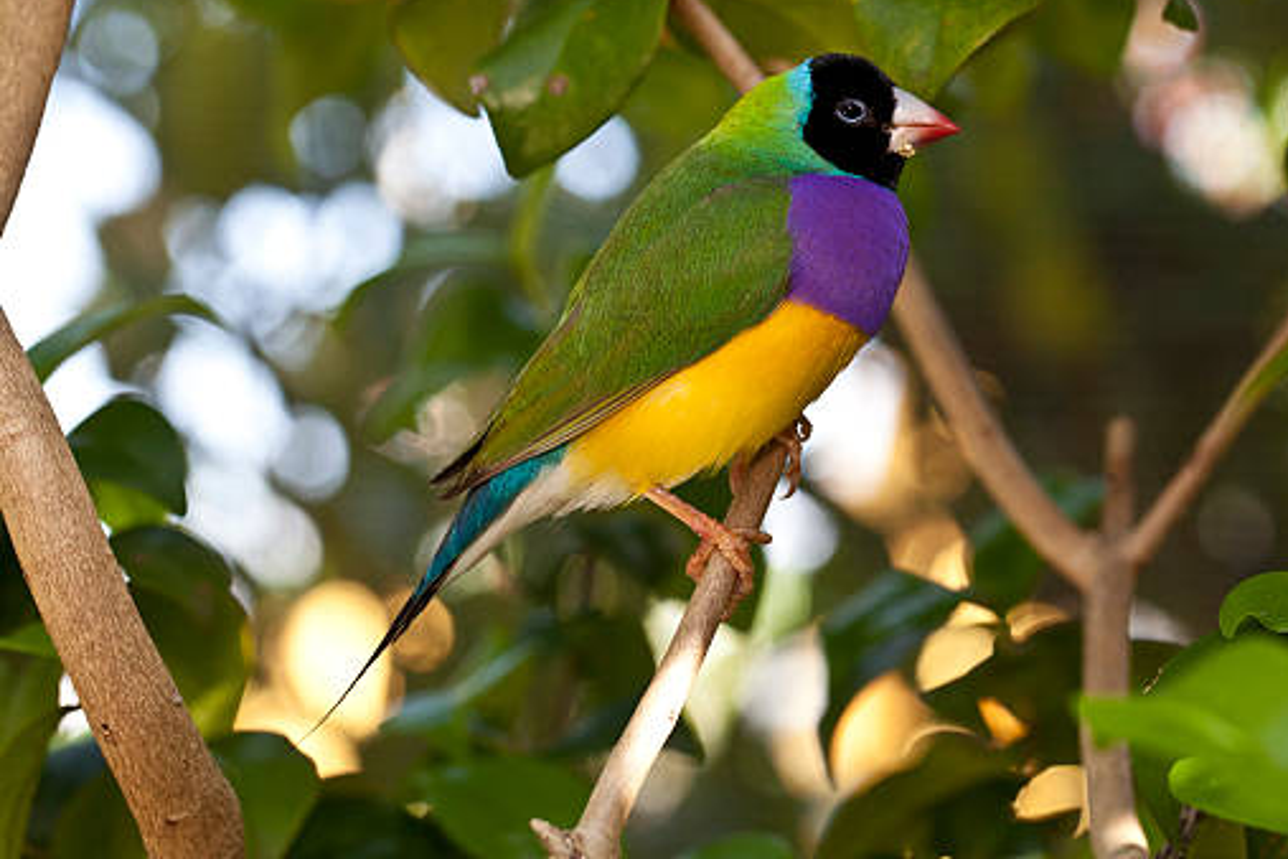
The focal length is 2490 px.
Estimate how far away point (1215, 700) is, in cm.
22.7
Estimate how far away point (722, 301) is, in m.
0.382
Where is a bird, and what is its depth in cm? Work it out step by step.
Position in the image: (702, 318)
Edges: (321, 720), (905, 95)
Size in pixels = √((905 - 321)² + (720 - 95)²) = 855 px
Real size ≈ 13.4 cm
Distance = focal length × real size / size in pixels = 2490 × 13.4 / 855 = 39.0 cm
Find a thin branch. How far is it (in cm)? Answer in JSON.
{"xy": [1281, 339], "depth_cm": 37.7}
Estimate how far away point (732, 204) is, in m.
0.388
